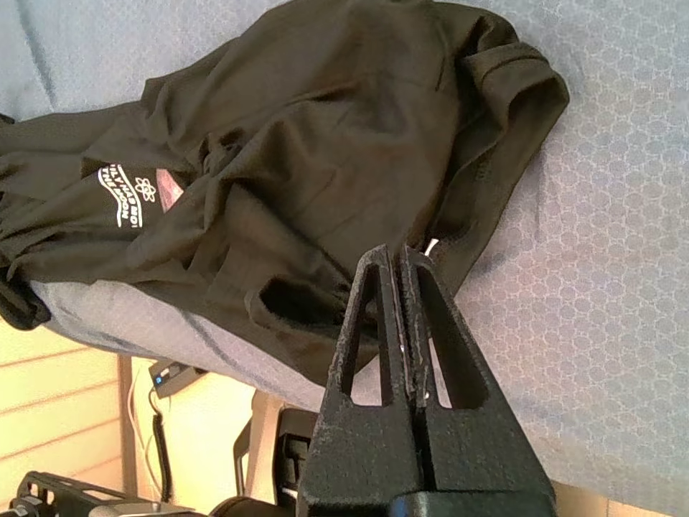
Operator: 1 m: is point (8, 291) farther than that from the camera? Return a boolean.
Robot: false
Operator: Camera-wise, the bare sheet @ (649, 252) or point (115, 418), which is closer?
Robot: the bare sheet @ (649, 252)
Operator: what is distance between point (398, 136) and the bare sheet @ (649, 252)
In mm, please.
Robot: around 127 mm
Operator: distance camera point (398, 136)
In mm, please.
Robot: around 240 mm
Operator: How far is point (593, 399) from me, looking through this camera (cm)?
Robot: around 21.0 cm
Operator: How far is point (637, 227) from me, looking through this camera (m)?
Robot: around 0.193 m
